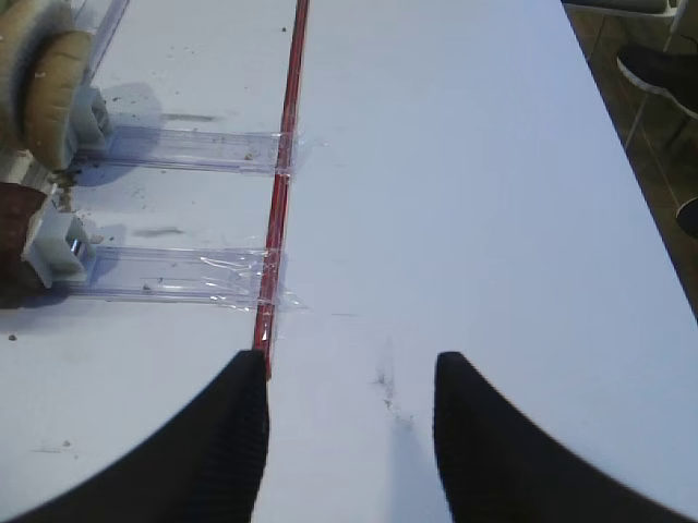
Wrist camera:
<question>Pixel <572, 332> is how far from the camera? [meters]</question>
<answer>0.319 m</answer>
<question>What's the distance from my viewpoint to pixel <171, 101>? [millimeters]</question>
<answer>404 mm</answer>
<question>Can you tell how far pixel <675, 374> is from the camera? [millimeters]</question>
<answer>310 mm</answer>
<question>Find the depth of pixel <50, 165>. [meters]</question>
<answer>0.323 m</answer>
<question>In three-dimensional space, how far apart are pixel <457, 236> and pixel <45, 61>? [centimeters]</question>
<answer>26.5 cm</answer>
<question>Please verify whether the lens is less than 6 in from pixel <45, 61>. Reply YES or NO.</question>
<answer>NO</answer>
